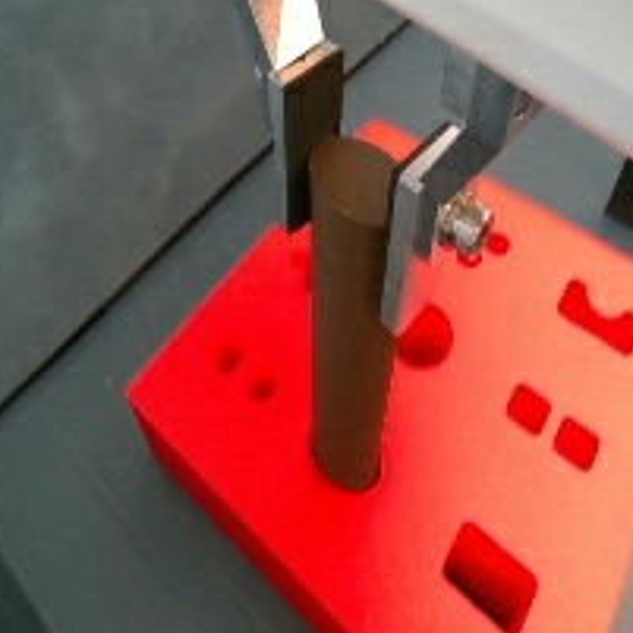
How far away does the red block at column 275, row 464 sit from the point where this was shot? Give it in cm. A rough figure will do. It's about 23 centimetres away.
